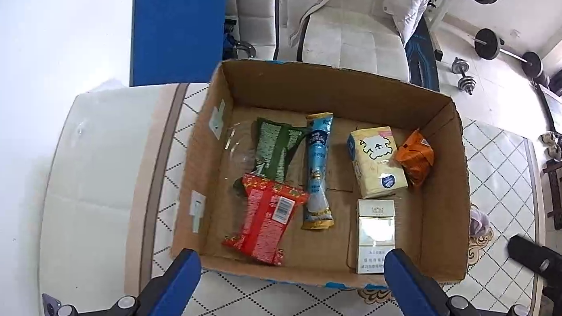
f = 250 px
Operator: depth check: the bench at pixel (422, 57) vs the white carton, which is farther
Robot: bench
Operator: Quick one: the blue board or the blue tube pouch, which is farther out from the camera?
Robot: blue board
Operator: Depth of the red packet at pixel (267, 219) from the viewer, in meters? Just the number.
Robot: 0.302
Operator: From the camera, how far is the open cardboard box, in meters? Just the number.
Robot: 0.316
